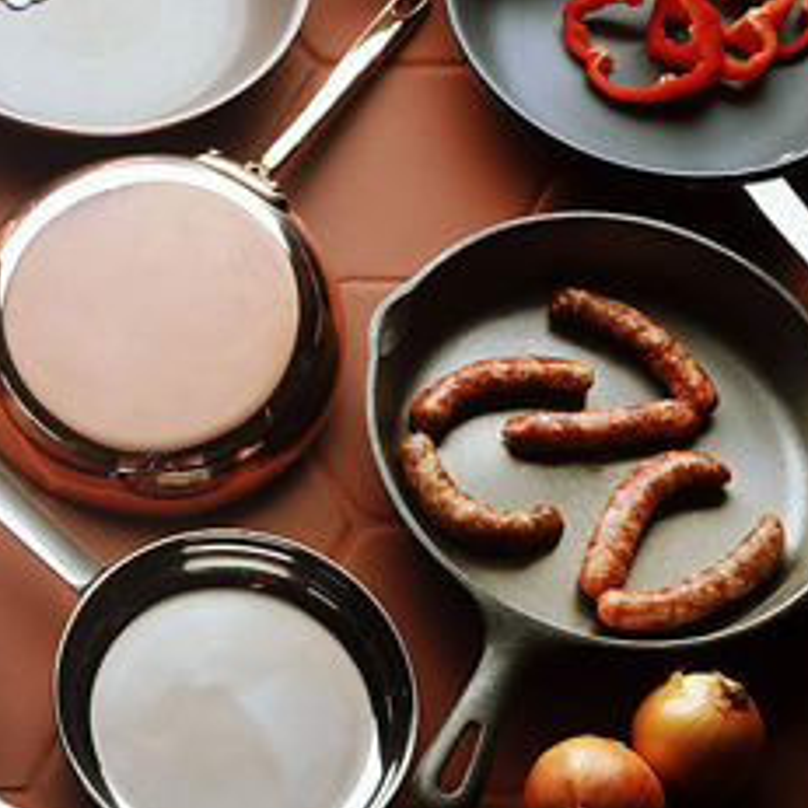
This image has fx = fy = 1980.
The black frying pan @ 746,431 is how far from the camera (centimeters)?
117.7 centimeters
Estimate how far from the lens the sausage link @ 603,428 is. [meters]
1.147 meters
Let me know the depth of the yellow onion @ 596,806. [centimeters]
105.6 centimeters
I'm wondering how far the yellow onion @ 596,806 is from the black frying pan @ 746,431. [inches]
10.4 inches
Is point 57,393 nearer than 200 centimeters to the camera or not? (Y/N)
Y
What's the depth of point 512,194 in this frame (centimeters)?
123.6 centimeters
